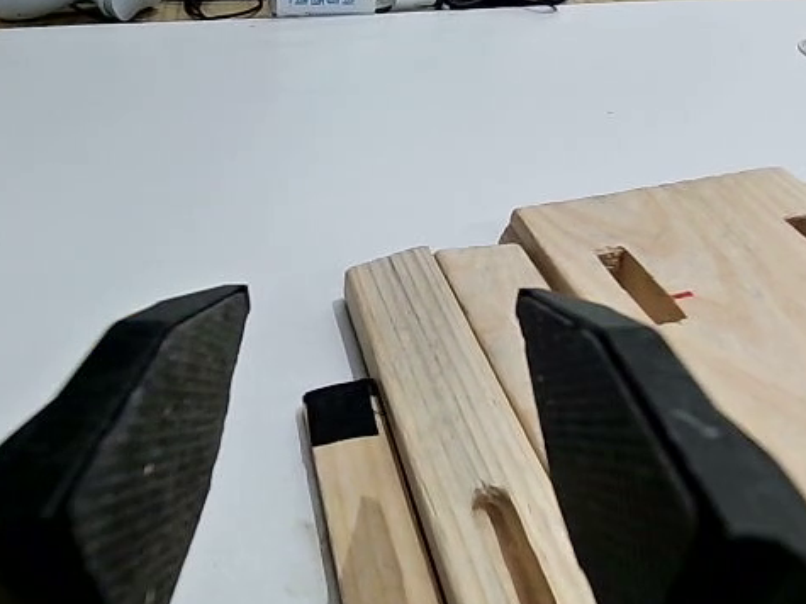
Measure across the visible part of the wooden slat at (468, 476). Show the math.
True size ≈ 3.5 cm
Endpoints: (414, 495), (534, 454)
Size in the image = sqrt((534 - 414)^2 + (495 - 454)^2) = 127 px
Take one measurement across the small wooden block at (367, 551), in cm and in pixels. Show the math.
True size ≈ 2.3 cm
Endpoints: (335, 562), (419, 535)
Size in the image = sqrt((419 - 335)^2 + (562 - 535)^2) = 88 px
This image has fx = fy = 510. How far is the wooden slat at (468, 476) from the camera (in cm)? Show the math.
Depth = focal length * true size / size in the image = 510 * 3.5 / 127 = 14.1 cm
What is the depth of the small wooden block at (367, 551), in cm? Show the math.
Depth = focal length * true size / size in the image = 510 * 2.3 / 88 = 13.3 cm
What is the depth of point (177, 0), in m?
0.444
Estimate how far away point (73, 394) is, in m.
0.061
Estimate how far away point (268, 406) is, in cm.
17.3
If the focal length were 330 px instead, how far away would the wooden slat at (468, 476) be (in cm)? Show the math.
Depth = focal length * true size / size in the image = 330 * 3.5 / 127 = 9.1 cm
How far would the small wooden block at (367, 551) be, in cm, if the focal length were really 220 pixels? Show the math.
Depth = focal length * true size / size in the image = 220 * 2.3 / 88 = 5.7 cm
